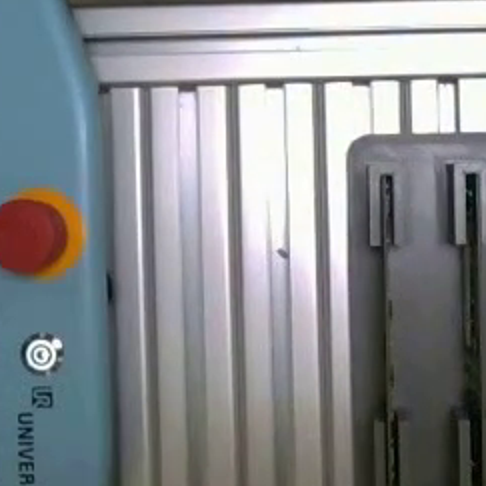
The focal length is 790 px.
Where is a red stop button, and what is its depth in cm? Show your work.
Location: (27, 235)
Edge pixels: (26, 201), (26, 275)
Apparent size = 275 - 201 = 74 px
Physical size ≈ 2.9 cm
Depth = focal length × physical size / apparent size = 790 × 2.9 / 74 = 31.0 cm
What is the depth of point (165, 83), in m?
0.364
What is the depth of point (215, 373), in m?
0.366
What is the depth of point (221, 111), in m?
0.365
